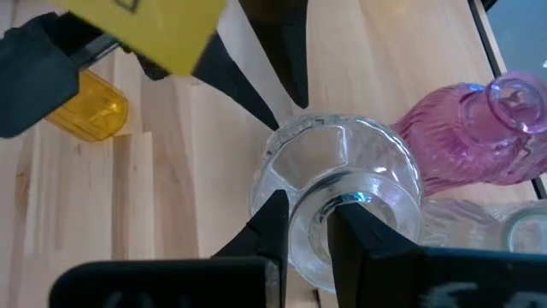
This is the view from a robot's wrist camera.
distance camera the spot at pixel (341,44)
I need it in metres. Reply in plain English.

The depth is 0.275 metres.

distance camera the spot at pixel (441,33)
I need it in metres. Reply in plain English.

The depth is 0.274 metres.

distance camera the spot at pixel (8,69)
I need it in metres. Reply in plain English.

The depth is 0.081 metres.

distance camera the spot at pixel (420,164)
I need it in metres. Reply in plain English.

The depth is 0.170 metres.

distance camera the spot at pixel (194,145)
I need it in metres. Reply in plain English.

The depth is 0.298 metres.

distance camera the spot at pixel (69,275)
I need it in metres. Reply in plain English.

The depth is 0.035 metres.

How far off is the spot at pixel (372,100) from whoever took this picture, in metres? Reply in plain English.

Roughly 0.259 metres.

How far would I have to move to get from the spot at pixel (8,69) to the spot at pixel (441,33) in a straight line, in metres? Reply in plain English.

0.324 metres

